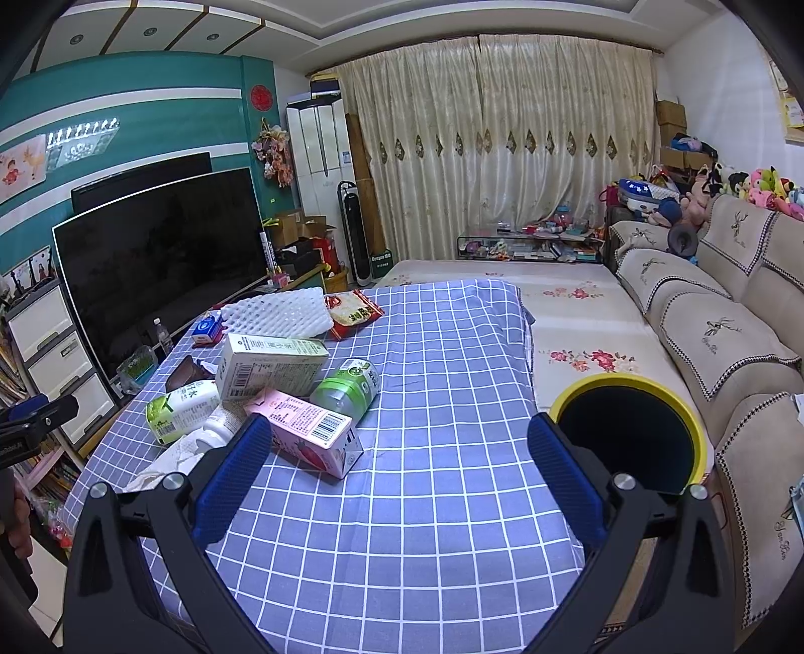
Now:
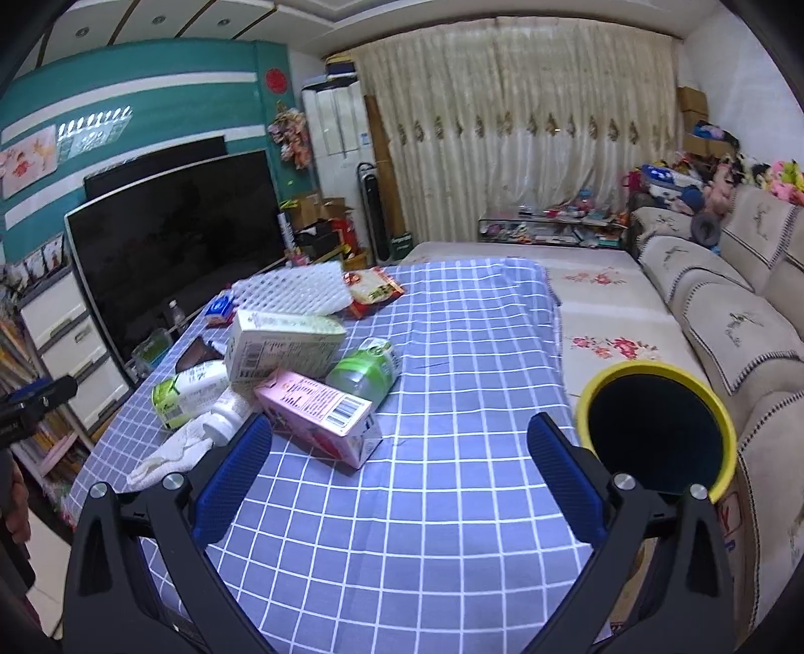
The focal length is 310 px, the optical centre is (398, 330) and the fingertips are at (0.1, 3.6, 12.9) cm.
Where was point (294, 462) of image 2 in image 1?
[282, 474]
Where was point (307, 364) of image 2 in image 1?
[292, 384]
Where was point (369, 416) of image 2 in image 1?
[350, 431]
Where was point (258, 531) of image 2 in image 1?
[251, 537]
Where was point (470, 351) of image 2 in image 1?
[444, 369]
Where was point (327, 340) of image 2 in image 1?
[310, 361]
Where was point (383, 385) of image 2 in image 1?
[362, 402]
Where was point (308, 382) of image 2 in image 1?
[294, 400]
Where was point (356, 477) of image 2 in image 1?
[339, 486]
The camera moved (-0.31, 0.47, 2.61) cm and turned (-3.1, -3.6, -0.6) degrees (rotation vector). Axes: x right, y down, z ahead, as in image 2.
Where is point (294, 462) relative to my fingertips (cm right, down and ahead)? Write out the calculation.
Same point in image 1: (282, 474)
Lens distortion: too large to triangulate
Depth ~ 24.8 cm
Right of the camera ~ -9.3 cm
Down from the camera ~ 11.8 cm
Offset = (right, down, depth) - fingertips = (-9.3, 11.8, 24.8) - (0.1, 3.6, 12.9) = (-9.4, 8.2, 11.9) cm
If I closed now, would that point be between the fingertips? no
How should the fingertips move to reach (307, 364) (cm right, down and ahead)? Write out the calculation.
Same point in image 1: (292, 384)
Lens distortion: small
With the camera's turn undone = (292, 384) rotated by (3.1, 3.6, 0.6) degrees = (314, 365)
Disparity in x = 314 - 307 = 7 px, too small to triangulate
Depth ~ 31.9 cm
Right of the camera ~ -9.8 cm
Down from the camera ~ 3.7 cm
Offset = (right, down, depth) - fingertips = (-9.8, 3.7, 31.9) - (0.1, 3.6, 12.9) = (-9.9, 0.1, 19.0) cm
If I closed now, would that point be between the fingertips? no
